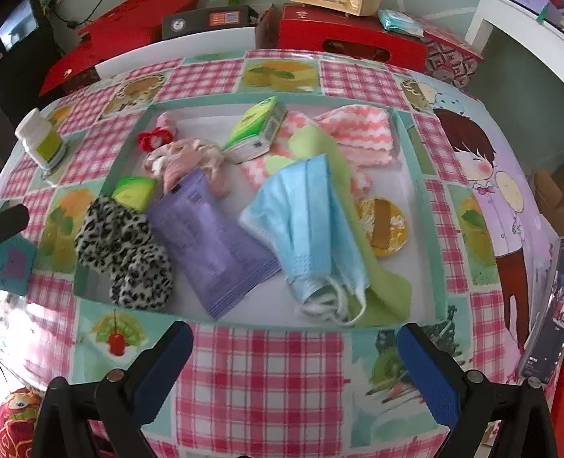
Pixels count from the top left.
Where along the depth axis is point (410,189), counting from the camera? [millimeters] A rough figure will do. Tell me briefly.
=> Measured from the camera, point (410,189) is 208 mm away.
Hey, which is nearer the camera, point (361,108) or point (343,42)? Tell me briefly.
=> Between point (361,108) and point (343,42), the one closer to the camera is point (361,108).
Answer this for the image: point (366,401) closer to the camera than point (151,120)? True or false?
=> true
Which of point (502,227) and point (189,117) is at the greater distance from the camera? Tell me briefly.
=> Comparing how far point (502,227) and point (189,117) are from the camera, the farther is point (189,117).
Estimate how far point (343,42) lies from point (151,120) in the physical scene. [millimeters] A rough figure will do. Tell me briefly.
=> Point (151,120) and point (343,42) sit about 413 mm from each other.
